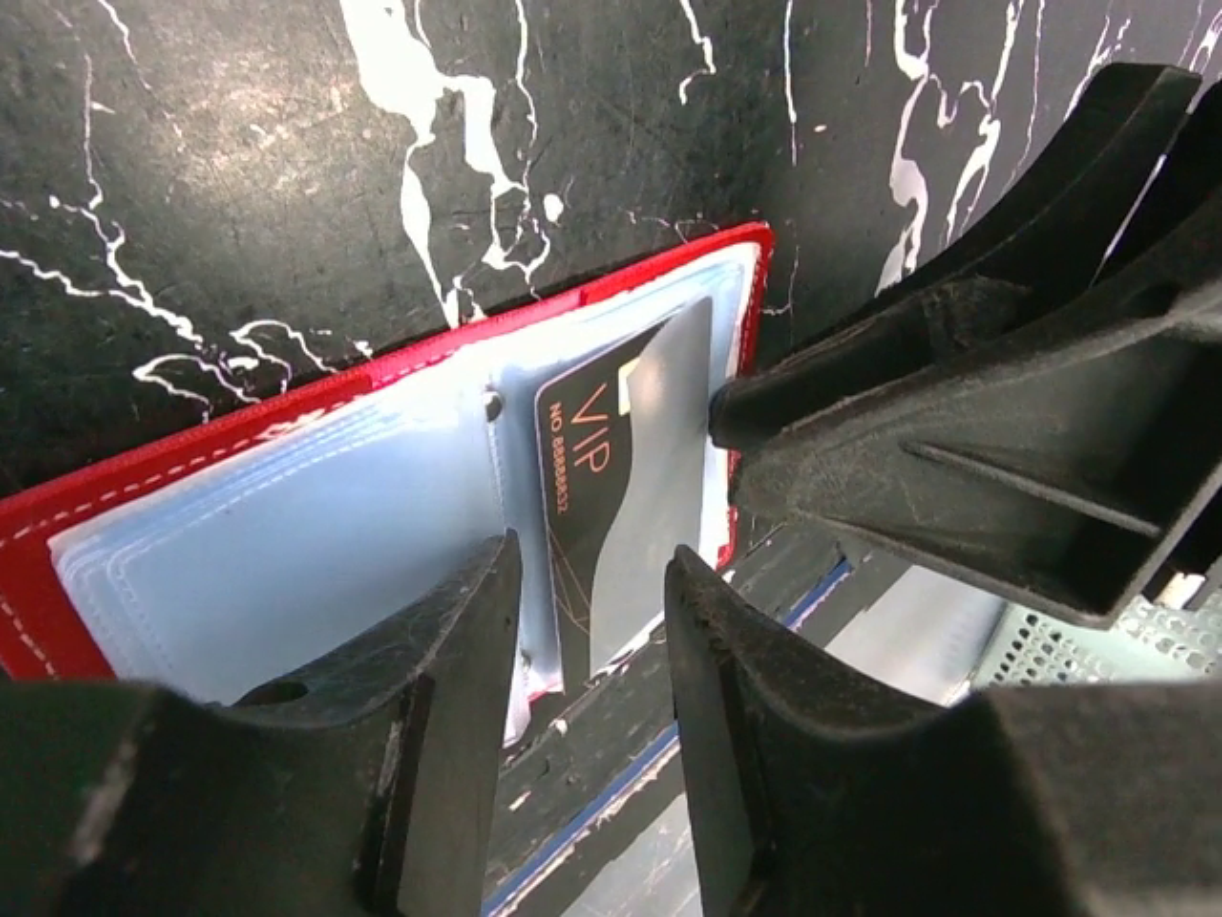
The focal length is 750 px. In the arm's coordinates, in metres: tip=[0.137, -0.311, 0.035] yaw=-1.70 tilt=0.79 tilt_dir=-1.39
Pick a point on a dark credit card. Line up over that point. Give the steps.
Dark credit card: pixel (608, 480)
Where the gripper would land: (547, 527)
Error right in the picture ≈ 0.018 m
Error up in the picture ≈ 0.002 m
Picture right, in the arm's axes = (cos(yaw), sin(yaw)) = (cos(-1.70), sin(-1.70)) = (-0.129, -0.992)
Picture up, in the arm's axes = (-sin(yaw), cos(yaw)) = (0.992, -0.129)
Move = error right × picture right + error up × picture up = 0.018 × (-0.129, -0.992) + 0.002 × (0.992, -0.129) = (0.000, -0.018) m
Goal = tip + move = (0.137, -0.311) + (0.000, -0.018) = (0.137, -0.329) m
Distance to move = √(0.000² + (-0.018)²) = 0.018 m
Already lined up (within 0.02 m)? 0.018 < 0.02, so yes
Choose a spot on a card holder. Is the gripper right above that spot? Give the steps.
Card holder: pixel (289, 526)
Where the gripper would land: (547, 527)
Error right in the picture ≈ -0.047 m
Error up in the picture ≈ 0.026 m
Picture right, in the arm's axes = (cos(yaw), sin(yaw)) = (cos(-1.70), sin(-1.70)) = (-0.129, -0.992)
Picture up, in the arm's axes = (-sin(yaw), cos(yaw)) = (0.992, -0.129)
Move = error right × picture right + error up × picture up = -0.047 × (-0.129, -0.992) + 0.026 × (0.992, -0.129) = (0.032, 0.043) m
Goal = tip + move = (0.137, -0.311) + (0.032, 0.043) = (0.169, -0.268) m
Distance to move = √(0.032² + 0.043²) = 0.054 m
Lined up (within 0.02 m)? 0.054 ≥ 0.02, so no
